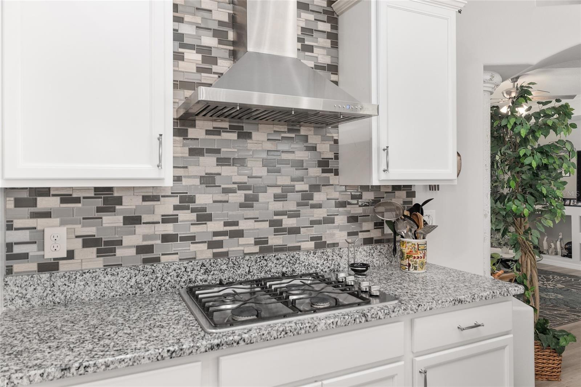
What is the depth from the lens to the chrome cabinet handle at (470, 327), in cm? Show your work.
Opposite edges: (457, 328), (483, 323)
Real span across the line of sight ≈ 10.9 cm
Span in the image = √((483 − 457)² + (328 − 323)²) = 26 px
Focal length ≈ 400 px
Depth = focal length × real span ÷ span in the image = 400 × 10.9 ÷ 26 = 167.7 cm
